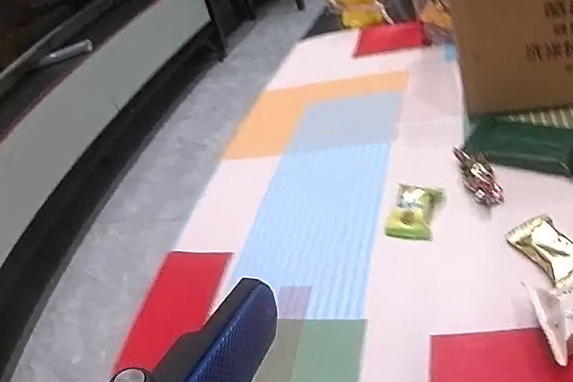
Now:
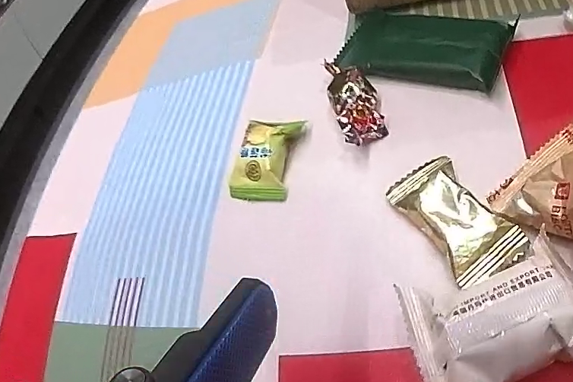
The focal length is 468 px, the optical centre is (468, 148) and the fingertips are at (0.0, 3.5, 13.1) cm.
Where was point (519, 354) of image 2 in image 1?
out of view
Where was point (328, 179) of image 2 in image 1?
[463, 226]
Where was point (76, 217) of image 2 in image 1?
[230, 240]
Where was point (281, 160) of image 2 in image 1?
[428, 212]
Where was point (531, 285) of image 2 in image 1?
out of view
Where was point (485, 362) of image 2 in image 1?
out of view
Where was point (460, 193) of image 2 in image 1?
[558, 236]
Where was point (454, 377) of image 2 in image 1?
[563, 329]
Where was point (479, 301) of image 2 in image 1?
out of view
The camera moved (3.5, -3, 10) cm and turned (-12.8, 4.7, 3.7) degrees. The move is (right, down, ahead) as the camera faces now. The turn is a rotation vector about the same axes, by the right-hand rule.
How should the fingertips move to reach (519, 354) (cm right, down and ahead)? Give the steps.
In image 1: out of view, so can't triangulate
Depth ~ 12.2 cm
Right of the camera ~ 1.4 cm
Down from the camera ~ 5.8 cm
Offset = (right, down, depth) - fingertips = (1.4, 5.8, 12.2) - (0.0, 3.5, 13.1) = (1.4, 2.3, -0.9) cm
Between the fingers? no
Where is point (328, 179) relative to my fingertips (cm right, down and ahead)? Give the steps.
In image 1: (463, 226)
Lens distortion: small
Without the rotation = (463, 226) rotated by (12.8, -4.7, -3.7) degrees = (426, 122)
Parallax in x = 426 - 328 = 98 px
Pixels from centre = 426 - 468 = -42 px
Depth = (focal length * move right - pixels from centre * move ahead) / parallax = (468 * 3.5 - (-42) * 10) / 98 = (1638 - (-420)) / 98 = 2058 / 98 = 21.0 cm
Right of the camera ~ -6.5 cm
Down from the camera ~ 1.4 cm
Offset = (right, down, depth) - fingertips = (-6.5, 1.4, 21.0) - (0.0, 3.5, 13.1) = (-6.5, -2.1, 7.9) cm
Between the fingers? no
